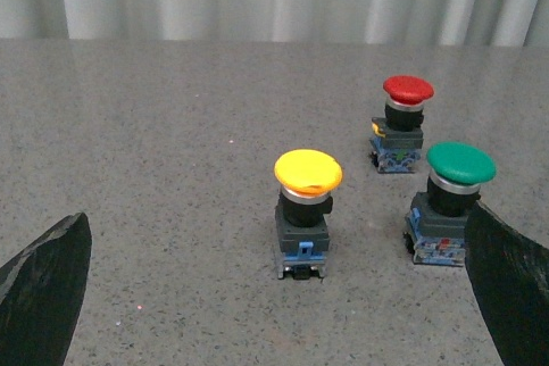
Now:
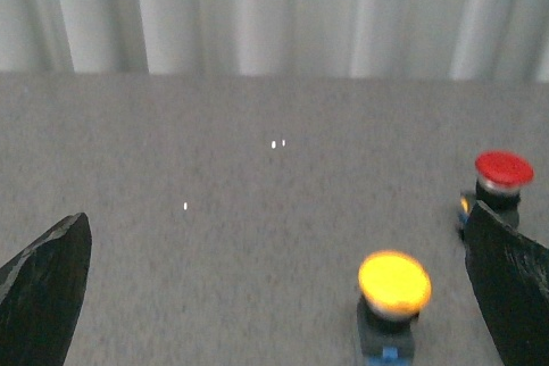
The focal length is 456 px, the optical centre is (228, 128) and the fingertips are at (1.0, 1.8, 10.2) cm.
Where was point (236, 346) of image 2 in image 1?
[157, 260]
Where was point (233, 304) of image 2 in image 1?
[154, 226]
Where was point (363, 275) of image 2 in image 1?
[279, 166]
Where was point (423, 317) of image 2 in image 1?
[338, 224]
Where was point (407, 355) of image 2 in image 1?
[323, 249]
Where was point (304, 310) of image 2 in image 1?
[225, 227]
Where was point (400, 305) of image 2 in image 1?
[314, 189]
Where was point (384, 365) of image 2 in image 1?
[301, 259]
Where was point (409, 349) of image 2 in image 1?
[325, 243]
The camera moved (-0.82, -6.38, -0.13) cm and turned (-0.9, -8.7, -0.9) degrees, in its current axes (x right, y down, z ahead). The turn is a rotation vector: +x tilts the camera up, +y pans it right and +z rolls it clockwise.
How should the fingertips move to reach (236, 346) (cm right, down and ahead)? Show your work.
In image 1: (157, 260)
Lens distortion: small
Without the rotation = (157, 260) rotated by (0.9, 8.7, 0.9) degrees = (225, 250)
Disparity in y = 250 - 346 = -96 px
Pixels from centre = 250 - 128 = 122 px
Depth = (focal length * move down - pixels from centre * move ahead) / disparity = (456 * (-6.38) - 122 * (-0.13)) / (-96) = (-2909.28 - (-15.86)) / (-96) = -2893.42 / (-96) = 30.1 cm
Right of the camera = (x - centre x) * depth / focal length = (236 - 228) * 30.1 / 456 = 0.5 cm
Down from the camera = (y - centre y) * depth / focal length = (346 - 128) * 30.1 / 456 = 14.4 cm
Offset = (right, down, depth) - fingertips = (0.5, 14.4, 30.1) - (1.0, 1.8, 10.2) = (-0.5, 12.6, 19.9) cm
Between the fingers? no
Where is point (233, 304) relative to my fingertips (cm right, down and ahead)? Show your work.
In image 1: (154, 226)
Lens distortion: small
Without the rotation = (154, 226) rotated by (0.9, 8.7, 0.9) degrees = (223, 217)
Disparity in y = 217 - 304 = -87 px
Pixels from centre = 217 - 128 = 89 px
Depth = (focal length * move down - pixels from centre * move ahead) / disparity = (456 * (-6.38) - 89 * (-0.13)) / (-87) = (-2909.28 - (-11.57)) / (-87) = -2897.71 / (-87) = 33.3 cm
Right of the camera = (x - centre x) * depth / focal length = (233 - 228) * 33.3 / 456 = 0.4 cm
Down from the camera = (y - centre y) * depth / focal length = (304 - 128) * 33.3 / 456 = 12.9 cm
Offset = (right, down, depth) - fingertips = (0.4, 12.9, 33.3) - (1.0, 1.8, 10.2) = (-0.6, 11.1, 23.1) cm
Between the fingers? no
